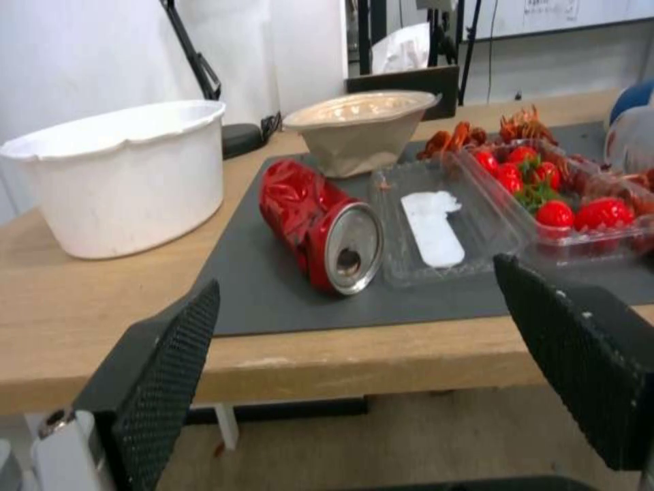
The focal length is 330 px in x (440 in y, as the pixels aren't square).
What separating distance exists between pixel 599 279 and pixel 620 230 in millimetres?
28

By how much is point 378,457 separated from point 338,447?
0.415 ft

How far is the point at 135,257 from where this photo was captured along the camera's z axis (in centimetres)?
35.3

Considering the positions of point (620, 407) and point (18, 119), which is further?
point (18, 119)

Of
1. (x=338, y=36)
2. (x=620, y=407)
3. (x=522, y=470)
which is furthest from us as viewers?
(x=522, y=470)

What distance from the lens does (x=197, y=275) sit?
1.019ft

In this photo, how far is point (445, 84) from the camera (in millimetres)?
672

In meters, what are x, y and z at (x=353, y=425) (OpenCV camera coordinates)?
(0.093, 0.434, 1.087)

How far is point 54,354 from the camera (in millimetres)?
249

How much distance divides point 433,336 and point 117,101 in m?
0.878

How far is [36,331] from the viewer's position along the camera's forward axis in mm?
275

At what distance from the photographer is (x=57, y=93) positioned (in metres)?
0.796

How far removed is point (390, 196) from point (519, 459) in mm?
906

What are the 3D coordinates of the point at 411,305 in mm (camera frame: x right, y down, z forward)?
(62, 30, 238)

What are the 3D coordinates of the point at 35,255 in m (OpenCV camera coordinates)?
(-0.338, 0.006, 0.384)

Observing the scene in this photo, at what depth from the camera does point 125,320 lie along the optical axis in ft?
0.891

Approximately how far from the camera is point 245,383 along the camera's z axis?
220mm

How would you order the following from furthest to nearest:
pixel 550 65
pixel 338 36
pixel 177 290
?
pixel 550 65 > pixel 338 36 > pixel 177 290

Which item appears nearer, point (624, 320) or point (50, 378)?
point (624, 320)

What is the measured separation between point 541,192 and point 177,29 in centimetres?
68.2

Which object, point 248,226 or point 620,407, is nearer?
point 620,407

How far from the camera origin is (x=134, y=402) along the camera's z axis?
7.5 cm

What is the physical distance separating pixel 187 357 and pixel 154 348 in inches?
0.60
